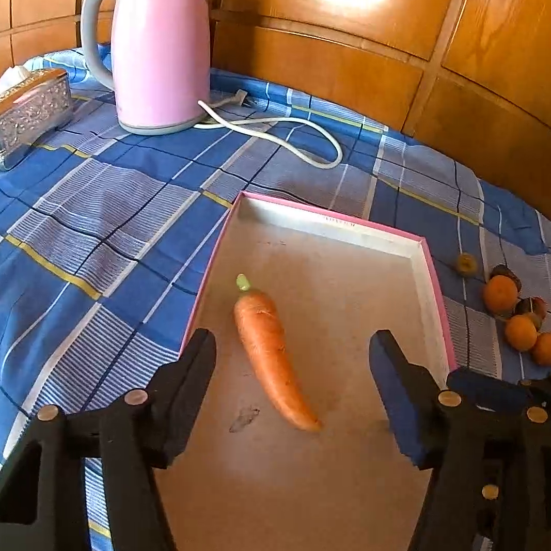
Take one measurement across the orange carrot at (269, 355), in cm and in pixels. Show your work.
Actual size ≈ 2.3 cm
Edge pixels: (250, 363), (286, 349)
Size in pixels = √((286 - 250)² + (363 - 349)²) = 39 px
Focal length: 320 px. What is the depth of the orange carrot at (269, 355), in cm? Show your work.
Depth = focal length × actual size / size in pixels = 320 × 2.3 / 39 = 18.9 cm
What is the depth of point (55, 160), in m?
0.318
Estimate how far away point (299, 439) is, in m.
0.174
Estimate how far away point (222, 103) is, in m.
0.450
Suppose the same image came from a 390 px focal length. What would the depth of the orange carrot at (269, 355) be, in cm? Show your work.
Depth = focal length × actual size / size in pixels = 390 × 2.3 / 39 = 23.0 cm
